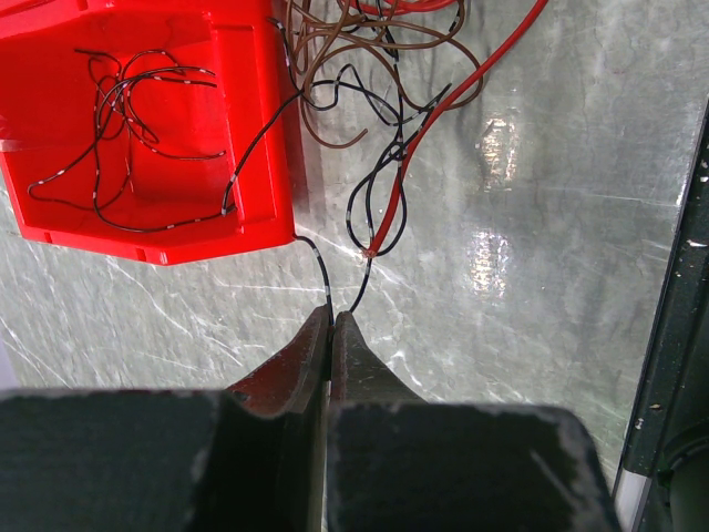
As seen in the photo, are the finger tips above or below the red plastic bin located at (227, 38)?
The finger tips appear below the red plastic bin located at (227, 38) in the photo.
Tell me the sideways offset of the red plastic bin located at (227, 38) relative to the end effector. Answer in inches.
Roughly 2.1 inches to the left for the red plastic bin located at (227, 38).
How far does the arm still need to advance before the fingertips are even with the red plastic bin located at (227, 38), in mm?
Roughly 121 millimeters.
